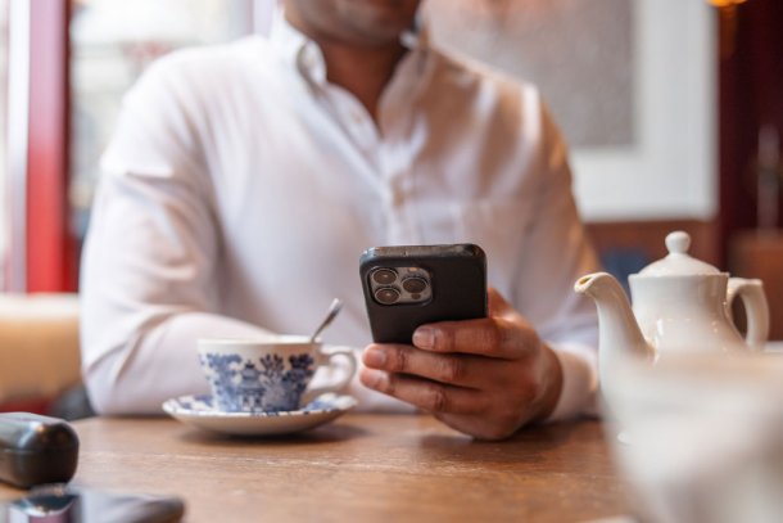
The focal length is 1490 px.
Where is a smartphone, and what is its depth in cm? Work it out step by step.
Pixel: (421, 287)
Edge pixels: (365, 300), (485, 274)
Size in pixels = sqrt((485 - 365)^2 + (300 - 274)^2) = 123 px
Real size ≈ 8.2 cm
Depth = focal length * real size / size in pixels = 1490 * 8.2 / 123 = 99.3 cm
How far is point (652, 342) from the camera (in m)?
0.990
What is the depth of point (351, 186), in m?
1.524
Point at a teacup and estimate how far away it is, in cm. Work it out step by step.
Pixel: (268, 372)
Edge pixels: (204, 374), (356, 368)
Size in pixels = sqrt((356 - 204)^2 + (374 - 368)^2) = 152 px
Real size ≈ 11.2 cm
Depth = focal length * real size / size in pixels = 1490 * 11.2 / 152 = 109.8 cm
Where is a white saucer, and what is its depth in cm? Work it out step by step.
Pixel: (256, 422)
Edge pixels: (166, 411), (356, 401)
Size in pixels = sqrt((356 - 166)^2 + (411 - 401)^2) = 190 px
Real size ≈ 13.8 cm
Depth = focal length * real size / size in pixels = 1490 * 13.8 / 190 = 108.2 cm
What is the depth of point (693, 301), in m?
0.989
